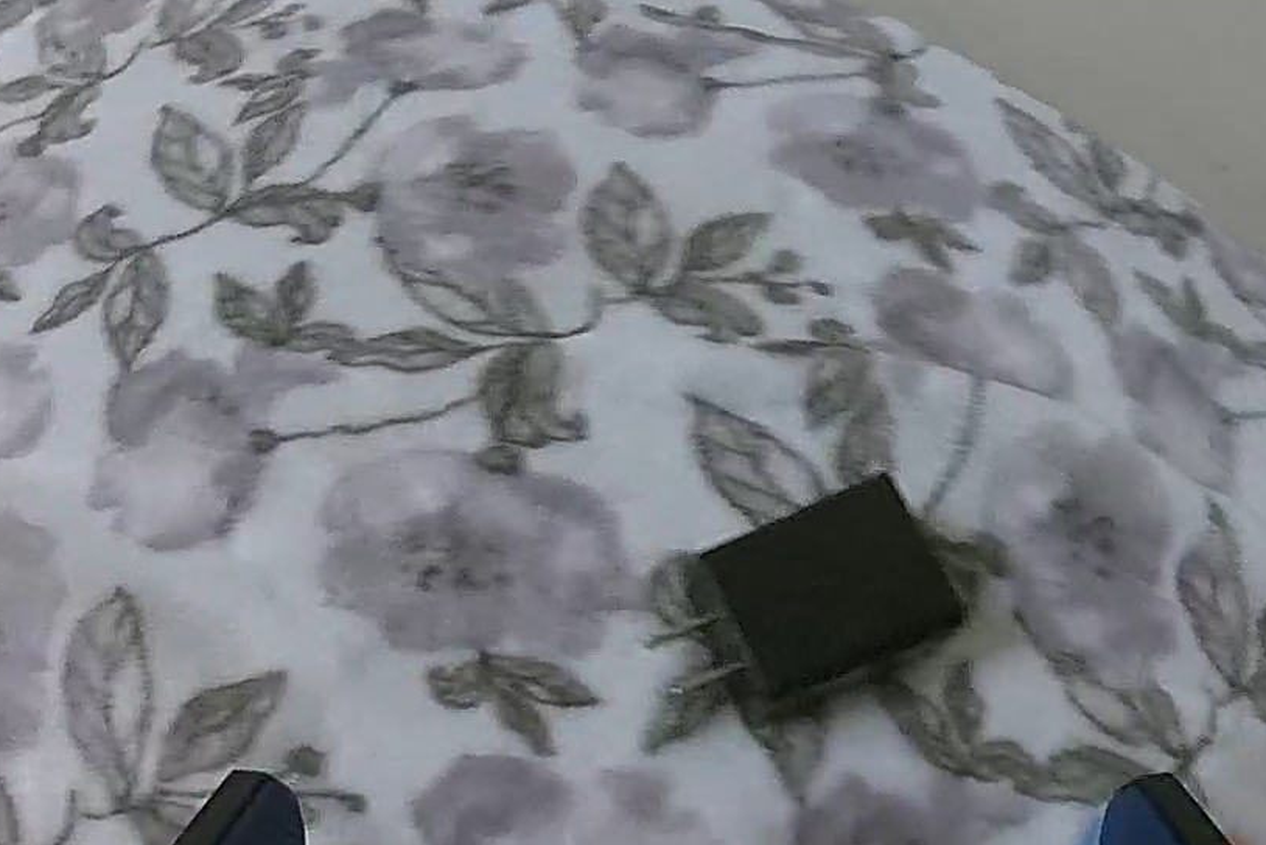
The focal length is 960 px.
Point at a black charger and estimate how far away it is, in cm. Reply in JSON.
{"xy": [834, 609], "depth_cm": 21.2}
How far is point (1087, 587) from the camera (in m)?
0.258
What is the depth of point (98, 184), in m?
0.263
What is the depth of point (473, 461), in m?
0.243
